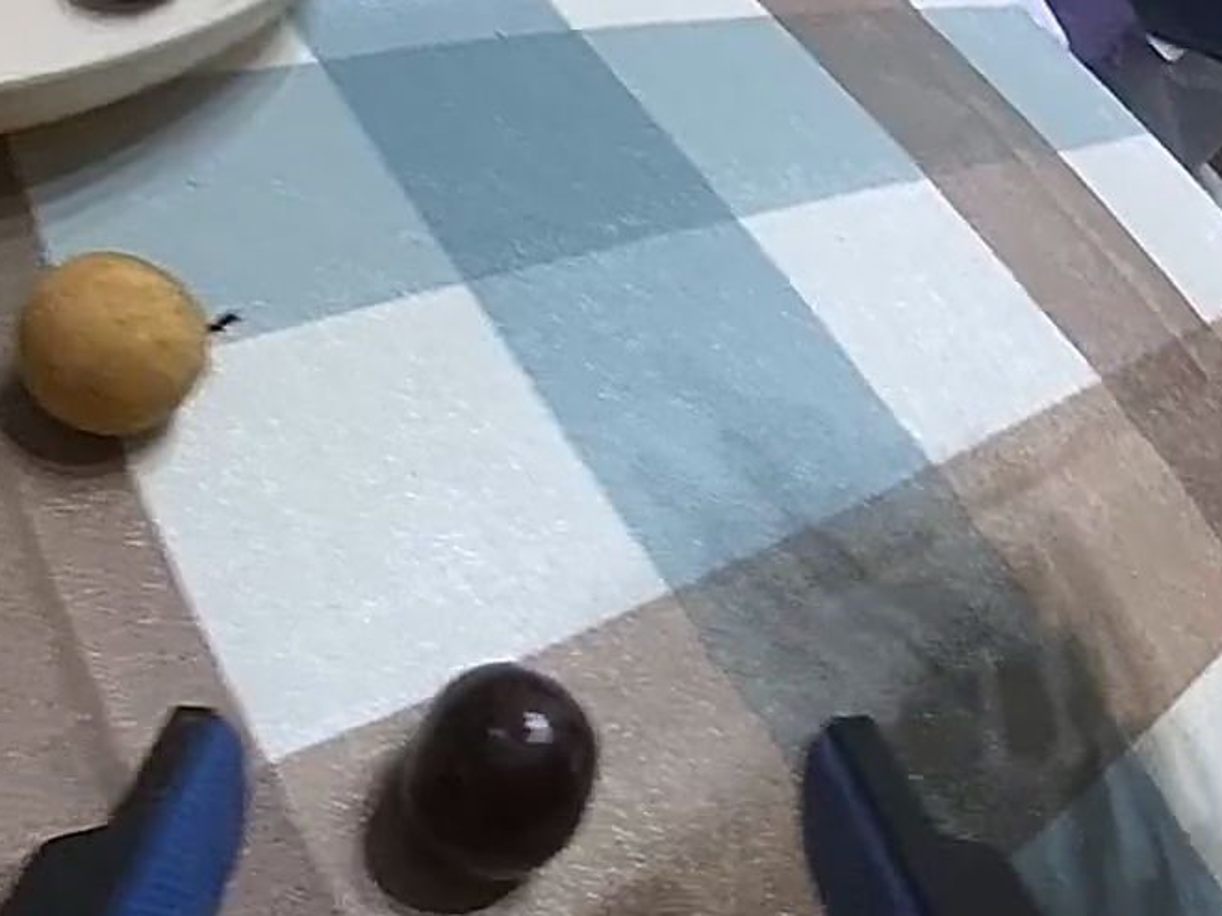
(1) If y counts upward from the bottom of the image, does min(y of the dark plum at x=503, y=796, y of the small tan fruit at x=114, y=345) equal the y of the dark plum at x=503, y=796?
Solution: yes
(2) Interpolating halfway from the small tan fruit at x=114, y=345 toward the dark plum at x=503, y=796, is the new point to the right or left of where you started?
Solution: right
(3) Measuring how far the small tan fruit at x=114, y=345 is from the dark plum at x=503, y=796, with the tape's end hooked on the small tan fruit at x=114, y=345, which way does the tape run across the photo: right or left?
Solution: right
